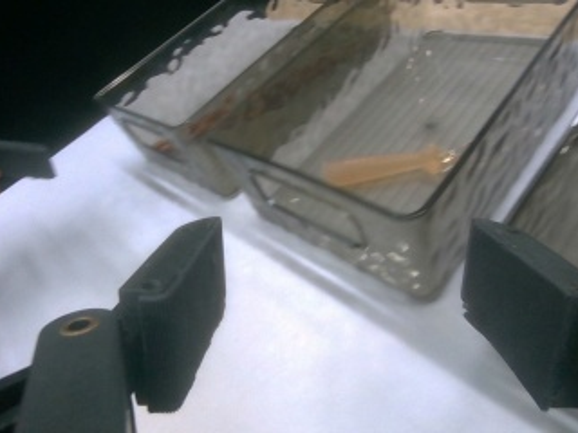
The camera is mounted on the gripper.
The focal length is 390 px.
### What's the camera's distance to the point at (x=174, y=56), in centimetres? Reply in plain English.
Measured from the camera, the point at (x=174, y=56) is 40.3 centimetres away.

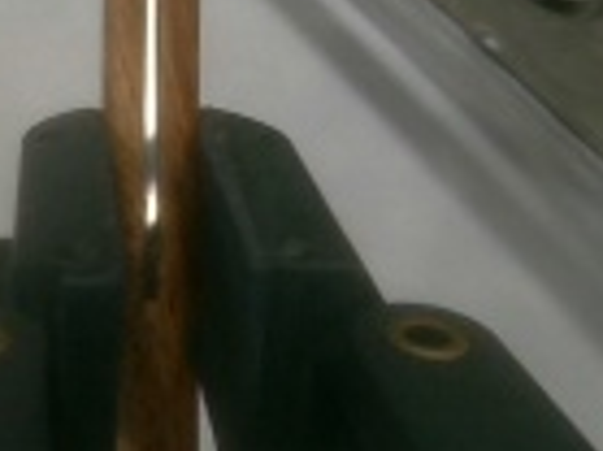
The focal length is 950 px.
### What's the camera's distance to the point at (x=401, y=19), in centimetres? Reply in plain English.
Measured from the camera, the point at (x=401, y=19) is 19.4 centimetres away.

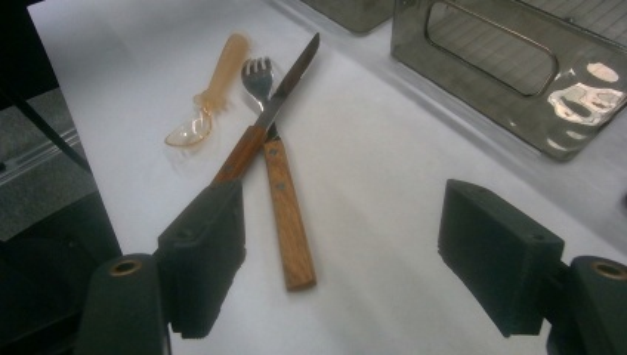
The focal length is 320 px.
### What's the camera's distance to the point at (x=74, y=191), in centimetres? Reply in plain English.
Measured from the camera, the point at (x=74, y=191) is 97.0 centimetres away.

